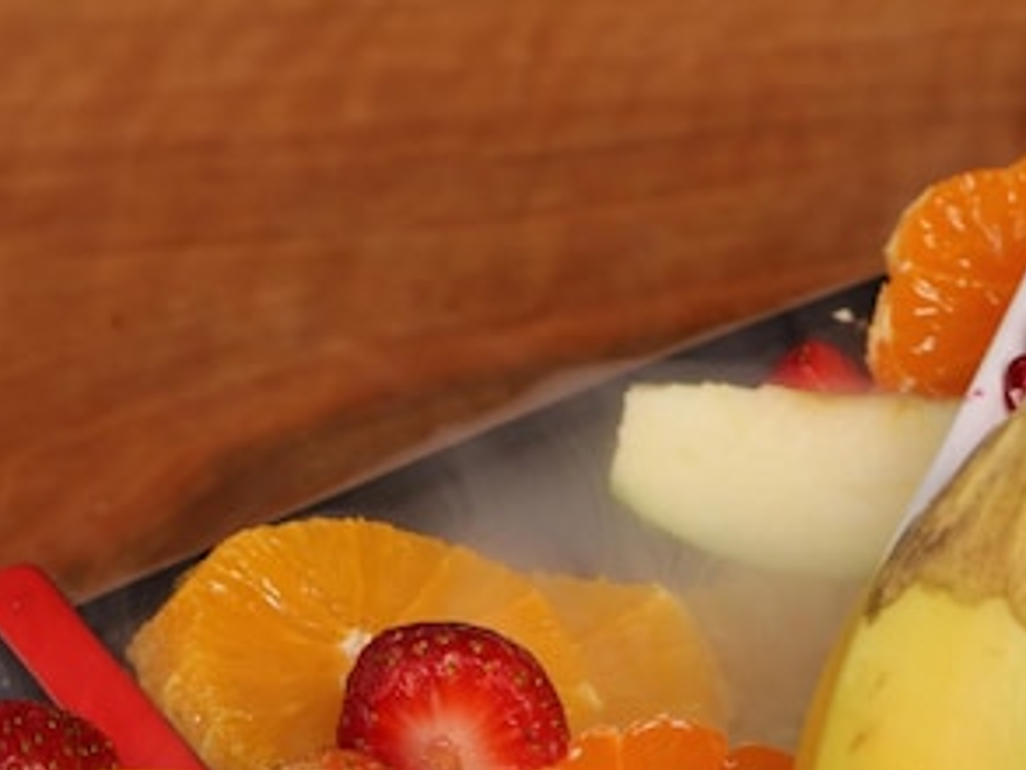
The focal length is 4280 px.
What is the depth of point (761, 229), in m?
0.797
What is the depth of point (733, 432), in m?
0.636
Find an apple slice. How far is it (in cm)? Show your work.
Location: (775, 470)
Endpoints: (614, 460), (922, 477)
Size in the image = √((922 - 614)² + (477 - 460)²) = 308 px
Real size ≈ 4.5 cm
Distance from the camera = focal length · real size / size in the image = 4280 · 4.5 / 308 = 62.5 cm
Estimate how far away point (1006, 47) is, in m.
0.840
